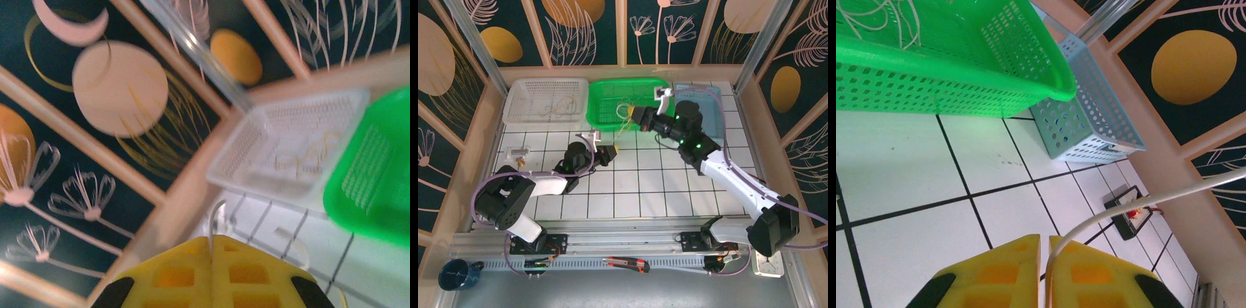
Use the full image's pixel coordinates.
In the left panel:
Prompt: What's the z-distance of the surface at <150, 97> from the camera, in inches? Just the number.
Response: 28.8

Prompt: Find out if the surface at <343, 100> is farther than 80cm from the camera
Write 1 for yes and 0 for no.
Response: 0

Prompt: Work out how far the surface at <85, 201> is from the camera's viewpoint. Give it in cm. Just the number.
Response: 66.2

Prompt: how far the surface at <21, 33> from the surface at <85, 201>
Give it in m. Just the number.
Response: 0.423

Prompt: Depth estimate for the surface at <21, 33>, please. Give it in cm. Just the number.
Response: 57.8

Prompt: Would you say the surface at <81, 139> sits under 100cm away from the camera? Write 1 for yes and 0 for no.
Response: 1

